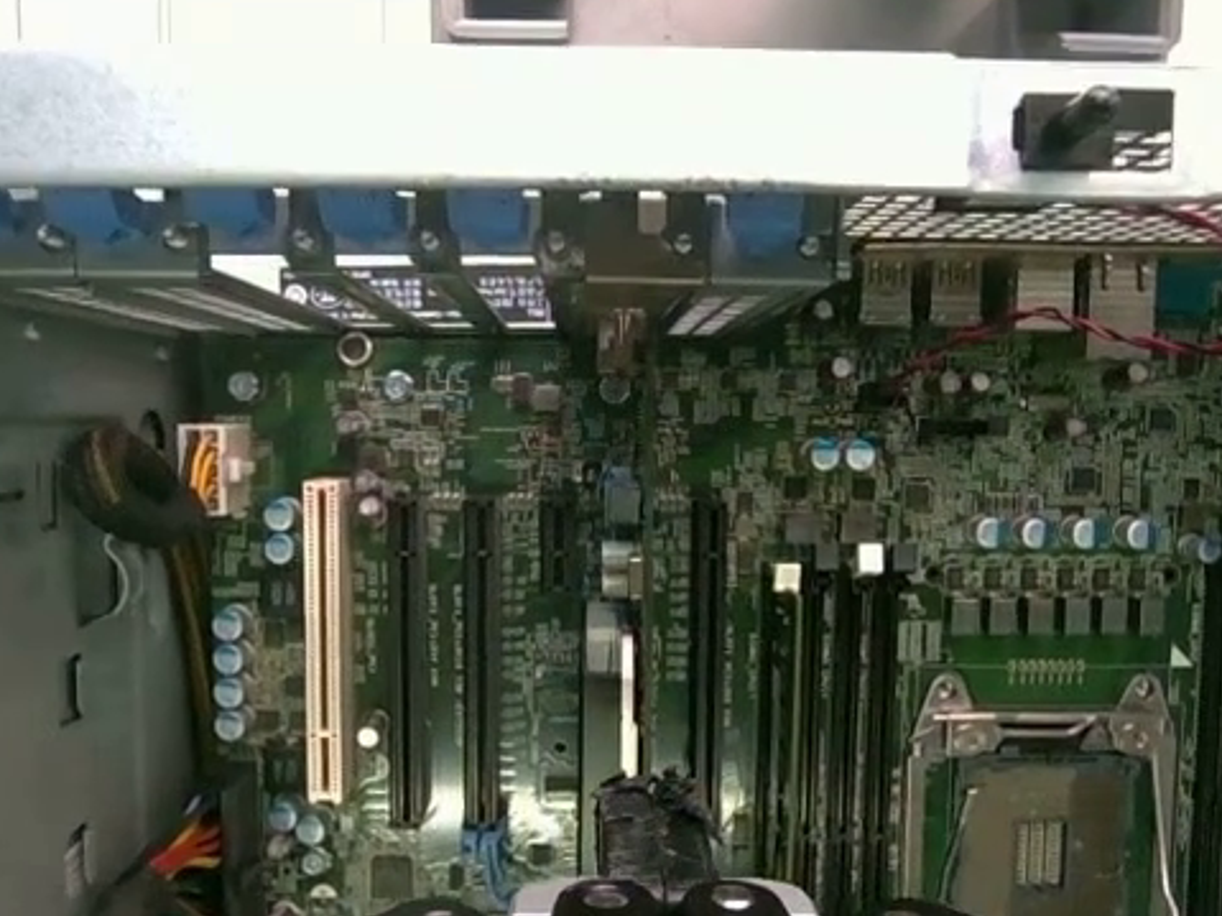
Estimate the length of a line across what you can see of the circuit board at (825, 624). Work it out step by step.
Actual size ≈ 27.1 cm
Edges: (218, 608), (1203, 635)
Size in the image = sqrt((1203 - 218)^2 + (635 - 608)^2) = 985 px
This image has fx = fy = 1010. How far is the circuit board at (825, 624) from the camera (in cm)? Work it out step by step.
Distance = focal length * actual size / size in the image = 1010 * 27.1 / 985 = 27.8 cm
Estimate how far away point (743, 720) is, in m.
0.277
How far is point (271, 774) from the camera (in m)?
0.273
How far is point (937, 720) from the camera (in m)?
0.278
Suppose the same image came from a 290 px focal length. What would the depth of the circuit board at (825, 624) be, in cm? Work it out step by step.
Distance = focal length * actual size / size in the image = 290 * 27.1 / 985 = 8.0 cm
